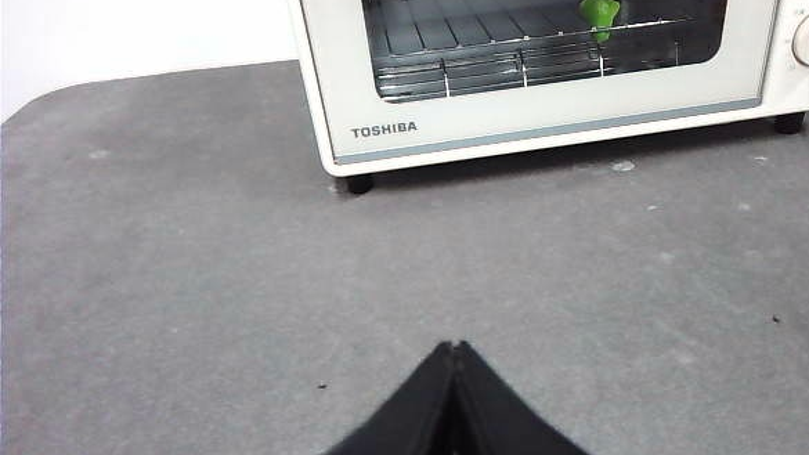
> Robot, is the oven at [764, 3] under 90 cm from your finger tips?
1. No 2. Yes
2.
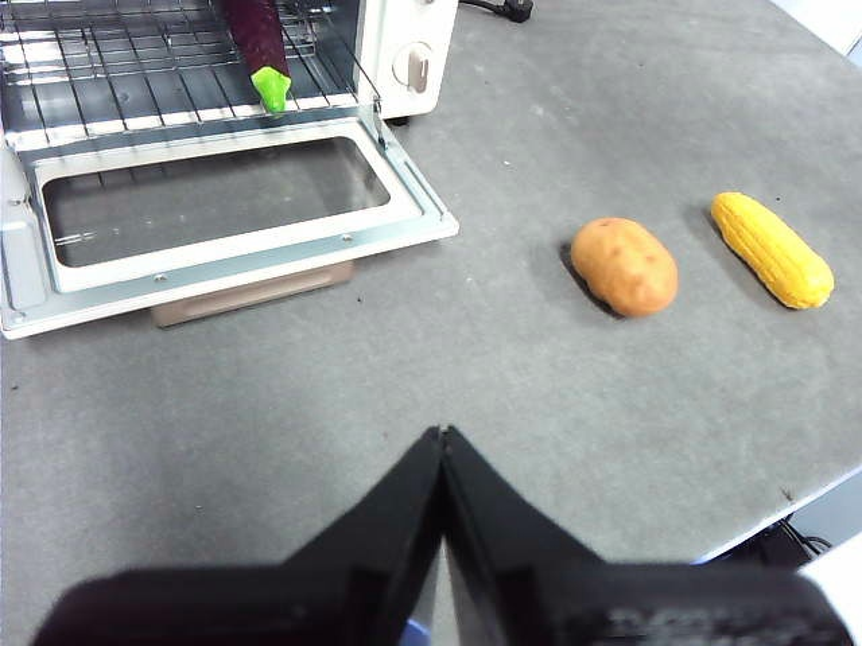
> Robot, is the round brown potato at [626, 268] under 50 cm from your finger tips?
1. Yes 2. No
1.
